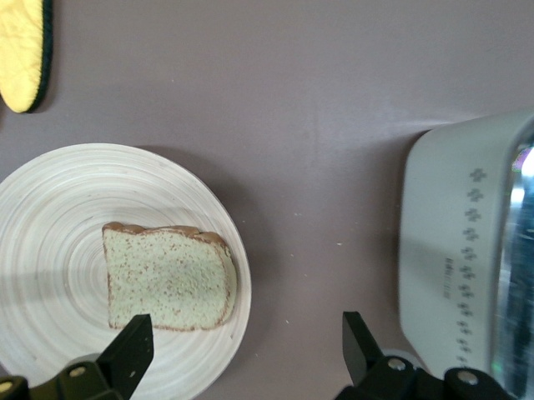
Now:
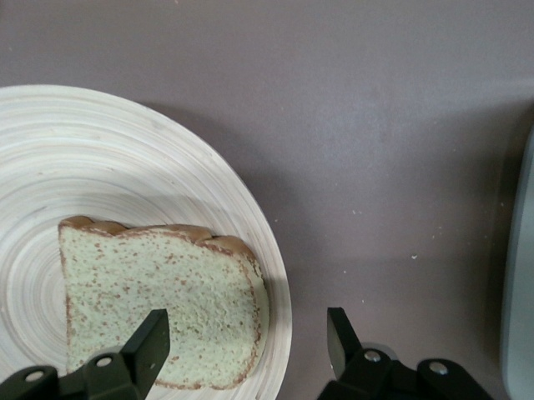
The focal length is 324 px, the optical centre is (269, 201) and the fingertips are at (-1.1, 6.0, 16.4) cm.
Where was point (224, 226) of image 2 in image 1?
[206, 225]
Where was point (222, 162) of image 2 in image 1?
[202, 186]
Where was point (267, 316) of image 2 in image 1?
[235, 281]
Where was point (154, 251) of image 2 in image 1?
[163, 242]
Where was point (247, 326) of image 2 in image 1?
[221, 288]
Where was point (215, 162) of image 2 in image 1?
[198, 186]
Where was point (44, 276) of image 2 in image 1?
[92, 261]
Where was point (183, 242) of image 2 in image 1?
[180, 236]
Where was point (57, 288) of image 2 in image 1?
[101, 269]
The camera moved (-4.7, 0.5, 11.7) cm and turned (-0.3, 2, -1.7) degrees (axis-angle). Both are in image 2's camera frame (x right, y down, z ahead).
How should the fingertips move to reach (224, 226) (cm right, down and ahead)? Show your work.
In image 1: (206, 225)
Lens distortion: small
With the camera's turn undone = (206, 225) rotated by (0.3, -2, 1.7) degrees = (194, 221)
Parallax in x = 194 - 224 = -30 px
Pixels from centre = 194 - 269 = -75 px
Depth = (focal length × move right - pixels from centre × move ahead) / parallax = (324 × (-4.7) - (-75) × 11.7) / (-30) = (-1522.8 - (-877.5)) / (-30) = -645.3 / (-30) = 21.5 cm
Right of the camera = (x - centre x) × depth / focal length = (224 - 269) × 21.5 / 324 = -3.0 cm
Down from the camera = (y - centre y) × depth / focal length = (226 - 201) × 21.5 / 324 = 1.7 cm
Offset = (right, down, depth) - fingertips = (-3.0, 1.7, 21.5) - (-1.1, 6.0, 16.4) = (-1.9, -4.3, 5.1) cm
If I closed now, would that point be between the fingertips? no
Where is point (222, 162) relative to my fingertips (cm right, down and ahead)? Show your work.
In image 1: (202, 186)
Lens distortion: small
With the camera's turn undone = (202, 186) rotated by (0.3, -2, 1.7) degrees = (191, 182)
Parallax in x = 191 - 222 = -31 px
Pixels from centre = 191 - 269 = -78 px
Depth = (focal length × move right - pixels from centre × move ahead) / parallax = (324 × (-4.7) - (-78) × 11.7) / (-31) = (-1522.8 - (-912.6)) / (-31) = -610.2 / (-31) = 19.7 cm
Right of the camera = (x - centre x) × depth / focal length = (222 - 269) × 19.7 / 324 = -2.9 cm
Down from the camera = (y - centre y) × depth / focal length = (162 - 201) × 19.7 / 324 = -2.4 cm
Offset = (right, down, depth) - fingertips = (-2.9, -2.4, 19.7) - (-1.1, 6.0, 16.4) = (-1.8, -8.4, 3.3) cm
If I closed now, would that point be between the fingertips? no
